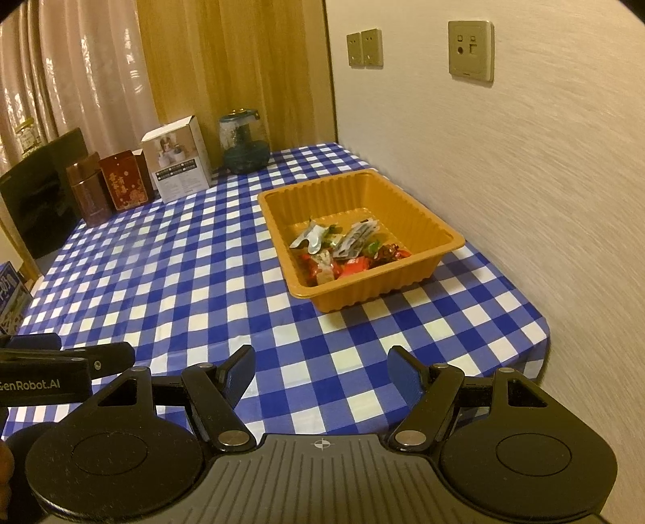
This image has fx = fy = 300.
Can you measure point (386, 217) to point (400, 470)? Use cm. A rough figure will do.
It comes to 47 cm.
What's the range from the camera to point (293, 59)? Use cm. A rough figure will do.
Looks like 69 cm.
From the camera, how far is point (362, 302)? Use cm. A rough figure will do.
Roughly 37 cm from the viewpoint.
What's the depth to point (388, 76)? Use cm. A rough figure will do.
About 50 cm from the camera.
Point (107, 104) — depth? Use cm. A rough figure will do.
I'd say 115 cm.
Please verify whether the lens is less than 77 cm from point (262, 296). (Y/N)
Y.
